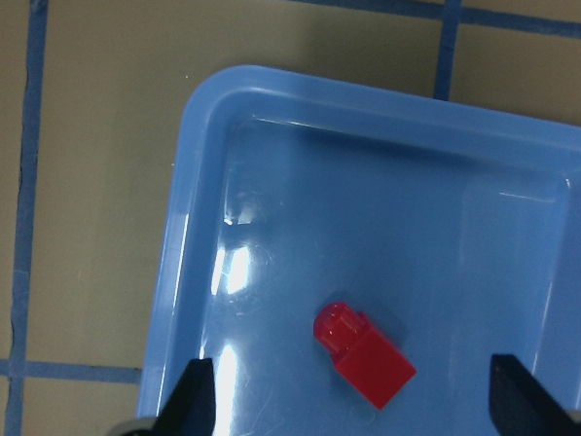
How far past the fingertips, in the pointing direction, is the red block at x=364, y=357 in m? Tell me briefly.
Answer: About 0.088 m along the axis.
State the lateral offset of the red block at x=364, y=357 with respect to the gripper tips. [m] Tell me briefly.
Answer: I'd say 0.015 m right.
